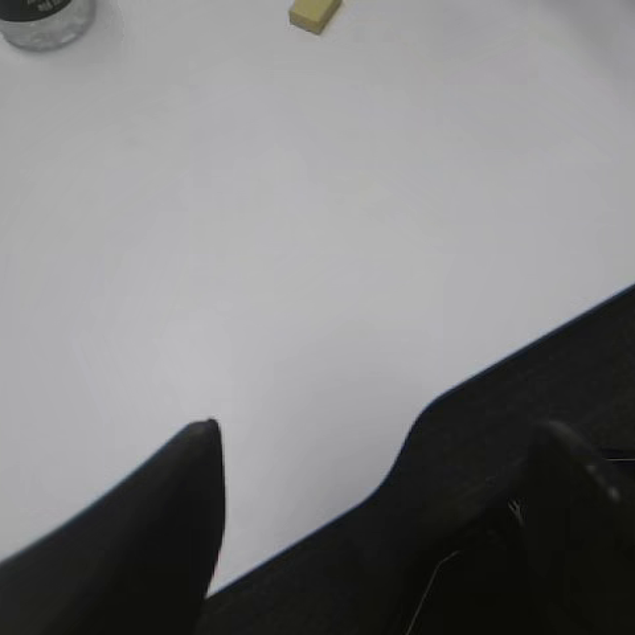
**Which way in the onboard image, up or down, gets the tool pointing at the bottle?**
To aim directly at the bottle, the end effector must shift, in its own camera frame, up.

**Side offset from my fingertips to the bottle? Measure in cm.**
Taken left-right from the claw, the bottle is located 19.1 centimetres to the left.

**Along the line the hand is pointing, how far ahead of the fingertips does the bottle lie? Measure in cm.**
For the fingertips to be even with the bottle, the arm must advance 30.5 centimetres.

